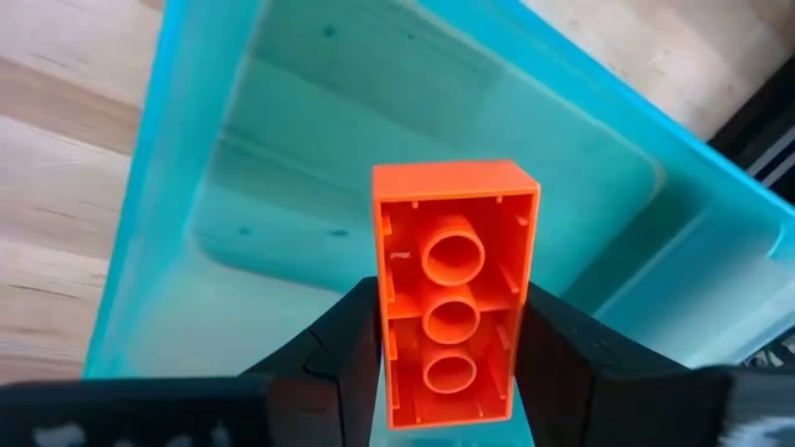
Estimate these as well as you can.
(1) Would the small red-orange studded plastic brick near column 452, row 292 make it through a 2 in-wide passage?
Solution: Yes
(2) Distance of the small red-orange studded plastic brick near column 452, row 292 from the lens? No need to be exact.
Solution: 9 cm.
